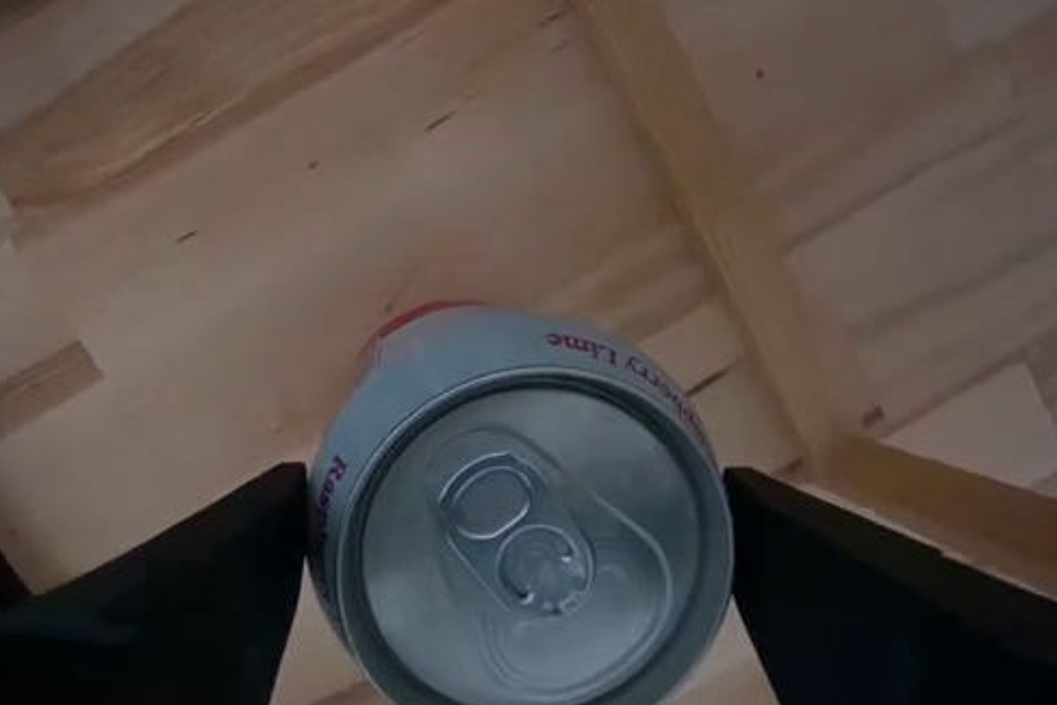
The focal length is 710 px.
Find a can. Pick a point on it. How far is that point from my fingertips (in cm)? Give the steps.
Where the fingertips would meet: pixel (527, 506), depth ≈ 11.0 cm
Can: pixel (524, 532), depth ≈ 9.4 cm
Forward = object depth − fingertip depth = 9.4 − 11.0 = -1.6 cm
Right of the fingertips ≈ -0.2 cm
Down from the fingertips ≈ 0.1 cm
Total distance = √(forward² + right² + down²) = √((-1.6)² + (-0.2)² + 0.1²) = 1.6 cm
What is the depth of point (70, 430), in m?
0.194
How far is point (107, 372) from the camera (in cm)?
19.3
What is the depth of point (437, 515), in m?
0.093
